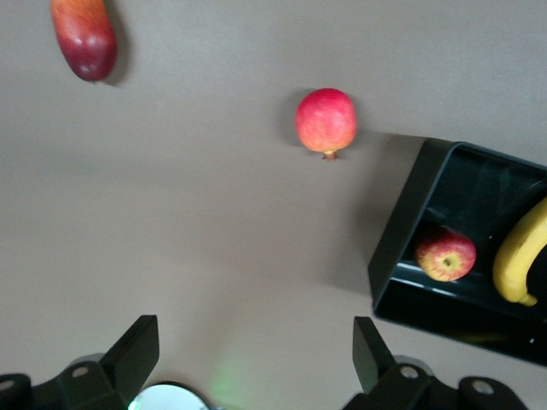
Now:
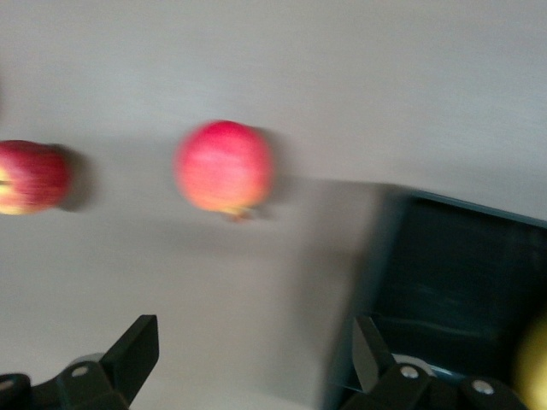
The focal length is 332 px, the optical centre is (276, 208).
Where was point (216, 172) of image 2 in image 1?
[330, 124]
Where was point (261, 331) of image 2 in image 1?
[327, 240]
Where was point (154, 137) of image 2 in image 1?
[262, 95]
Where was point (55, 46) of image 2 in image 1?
[188, 20]
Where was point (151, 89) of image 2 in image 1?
[264, 59]
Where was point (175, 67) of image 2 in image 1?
[284, 44]
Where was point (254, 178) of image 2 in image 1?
[352, 130]
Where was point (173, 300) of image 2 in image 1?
[263, 218]
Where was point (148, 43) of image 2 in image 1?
[265, 24]
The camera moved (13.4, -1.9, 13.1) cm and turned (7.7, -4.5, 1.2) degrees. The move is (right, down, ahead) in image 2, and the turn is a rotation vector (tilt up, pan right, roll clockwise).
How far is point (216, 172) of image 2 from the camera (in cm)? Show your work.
Match in image 1: (330, 124)
Lens distortion: small
With the camera's turn undone = (330, 124) rotated by (-7.7, 4.5, -1.2) degrees = (354, 168)
Disparity in x = 354 − 216 = 138 px
Pixels from centre = 354 − 276 = 78 px
Depth = (focal length × move right − pixels from centre × move ahead) ÷ disparity = (332 × 13.4 − 78 × 13.1) ÷ 138 = (4448.8 − 1021.8) ÷ 138 = 3427 ÷ 138 = 24.8 cm
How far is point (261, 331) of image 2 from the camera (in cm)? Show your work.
Match in image 1: (327, 240)
Lens distortion: small
With the camera's turn undone = (327, 240) rotated by (-7.7, 4.5, -1.2) degrees = (357, 285)
Disparity in x = 357 − 261 = 96 px
Pixels from centre = 357 − 276 = 81 px
Depth = (focal length × move right − pixels from centre × move ahead) ÷ disparity = (332 × 13.4 − 81 × 13.1) ÷ 96 = (4448.8 − 1061.1) ÷ 96 = 3387.7 ÷ 96 = 35.3 cm
